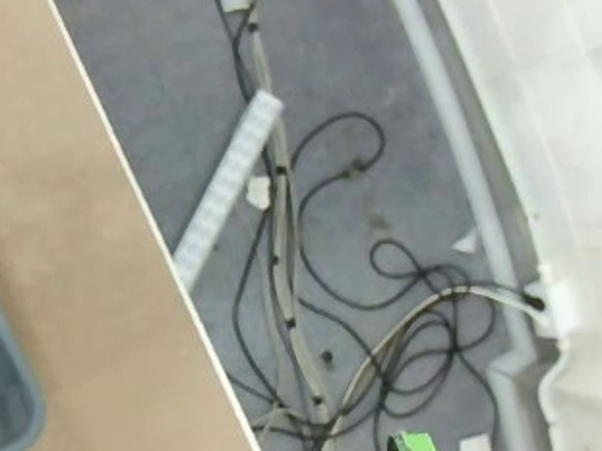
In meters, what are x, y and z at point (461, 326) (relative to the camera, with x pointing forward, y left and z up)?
(1.623, -0.383, -0.230)

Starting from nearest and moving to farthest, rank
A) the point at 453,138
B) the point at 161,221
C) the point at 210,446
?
the point at 210,446 → the point at 161,221 → the point at 453,138

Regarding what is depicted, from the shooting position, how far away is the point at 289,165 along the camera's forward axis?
147.7 cm

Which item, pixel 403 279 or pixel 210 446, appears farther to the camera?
pixel 403 279

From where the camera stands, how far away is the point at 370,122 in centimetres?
155.9

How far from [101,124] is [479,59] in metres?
1.281

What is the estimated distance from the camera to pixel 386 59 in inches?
62.42

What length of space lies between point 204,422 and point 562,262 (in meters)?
1.319

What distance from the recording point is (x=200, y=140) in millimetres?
1400

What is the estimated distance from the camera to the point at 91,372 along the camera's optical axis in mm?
431

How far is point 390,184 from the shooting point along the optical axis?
5.149ft

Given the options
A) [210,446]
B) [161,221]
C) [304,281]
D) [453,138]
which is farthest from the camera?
[453,138]

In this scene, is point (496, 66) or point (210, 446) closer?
point (210, 446)

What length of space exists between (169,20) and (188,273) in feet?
1.713

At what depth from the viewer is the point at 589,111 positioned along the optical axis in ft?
4.371

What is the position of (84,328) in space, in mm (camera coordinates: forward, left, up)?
(431, 138, -65)

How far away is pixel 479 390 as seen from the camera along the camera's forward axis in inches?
64.60

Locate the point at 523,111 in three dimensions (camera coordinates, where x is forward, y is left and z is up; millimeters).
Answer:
(1506, -497, 260)

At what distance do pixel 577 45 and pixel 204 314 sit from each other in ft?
3.019

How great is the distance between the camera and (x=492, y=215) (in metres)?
1.677

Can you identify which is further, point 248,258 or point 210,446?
point 248,258

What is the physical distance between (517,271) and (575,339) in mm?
221

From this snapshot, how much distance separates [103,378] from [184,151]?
98.9 cm
